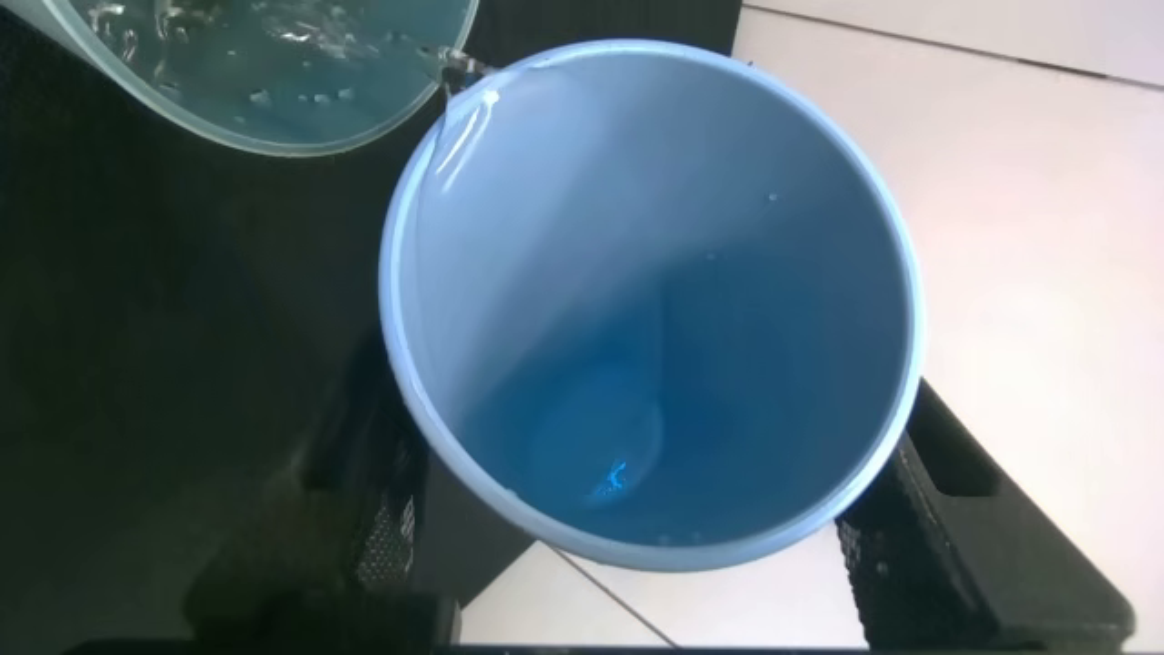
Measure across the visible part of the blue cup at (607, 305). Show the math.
True size: about 7.1 cm
Edge pixels: (382, 305), (921, 305)
Apparent size = 921 - 382 = 539 px
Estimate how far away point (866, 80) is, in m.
0.39
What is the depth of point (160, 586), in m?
0.23
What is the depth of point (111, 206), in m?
0.17
